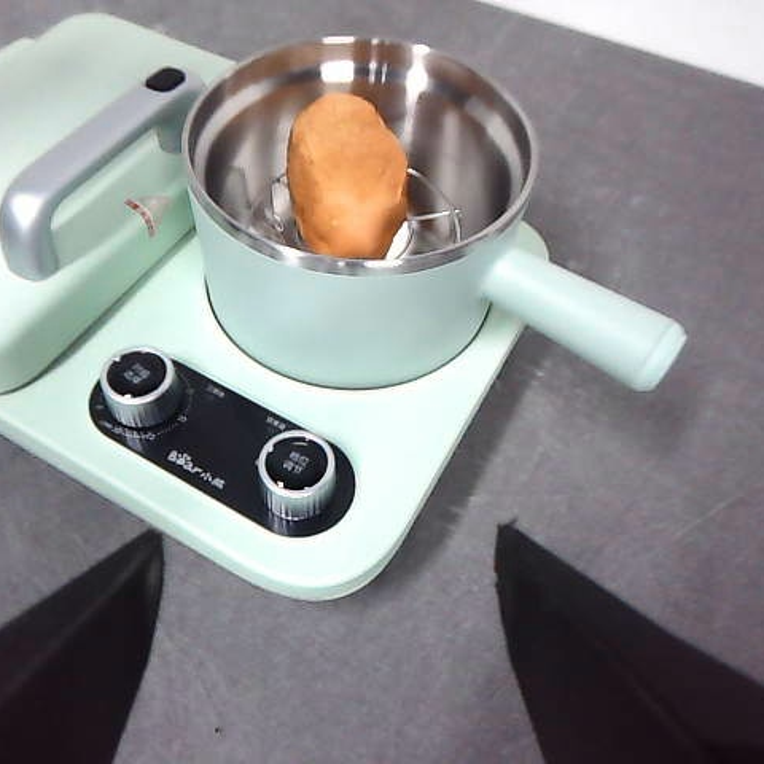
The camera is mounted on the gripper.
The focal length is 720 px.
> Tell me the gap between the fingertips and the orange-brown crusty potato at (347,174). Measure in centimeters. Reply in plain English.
The orange-brown crusty potato at (347,174) sits 22 cm from the gripper's fingertips.
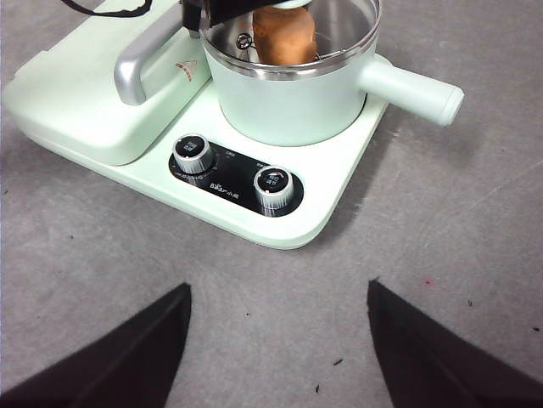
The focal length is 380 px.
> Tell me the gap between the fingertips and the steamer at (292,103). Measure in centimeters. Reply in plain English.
The steamer at (292,103) sits 23 cm from the gripper's fingertips.
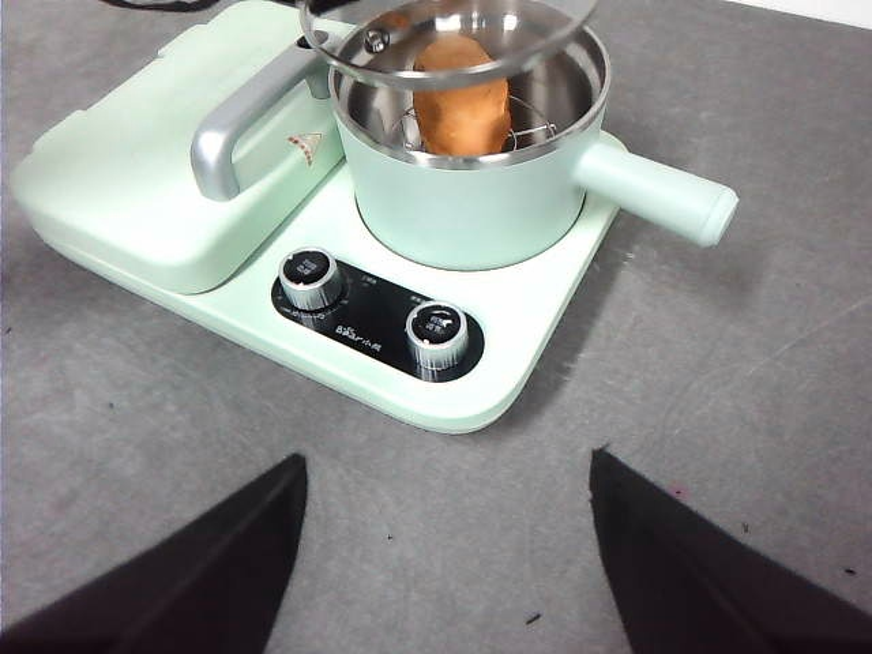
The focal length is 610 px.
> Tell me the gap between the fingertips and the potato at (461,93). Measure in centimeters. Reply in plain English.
The potato at (461,93) sits 26 cm from the gripper's fingertips.
